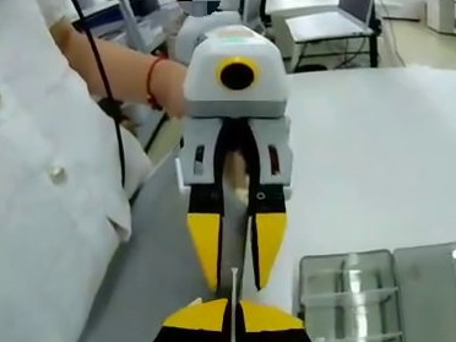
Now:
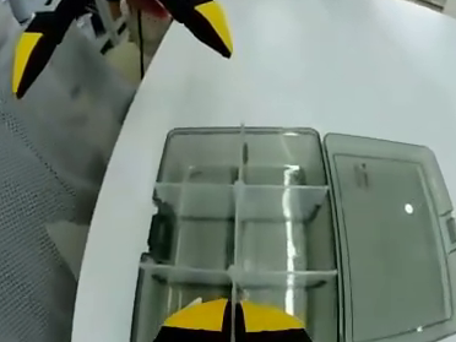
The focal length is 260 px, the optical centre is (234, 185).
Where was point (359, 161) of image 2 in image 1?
[413, 262]
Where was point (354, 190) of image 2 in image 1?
[410, 282]
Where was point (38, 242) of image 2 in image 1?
hidden
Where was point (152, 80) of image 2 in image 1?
hidden
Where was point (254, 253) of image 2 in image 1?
[352, 326]
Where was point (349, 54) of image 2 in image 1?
[401, 157]
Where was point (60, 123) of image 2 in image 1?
hidden
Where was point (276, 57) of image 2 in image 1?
[349, 171]
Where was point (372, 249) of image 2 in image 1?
[420, 316]
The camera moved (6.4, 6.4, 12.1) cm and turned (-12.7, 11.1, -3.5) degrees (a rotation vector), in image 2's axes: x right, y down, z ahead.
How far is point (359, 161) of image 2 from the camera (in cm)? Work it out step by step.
Same point in image 1: (413, 262)
Lens distortion: too large to triangulate
Estimated depth ≈ 19.3 cm
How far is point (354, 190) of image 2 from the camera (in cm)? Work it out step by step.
Same point in image 1: (410, 282)
Lens distortion: too large to triangulate
Estimated depth ≈ 18.1 cm
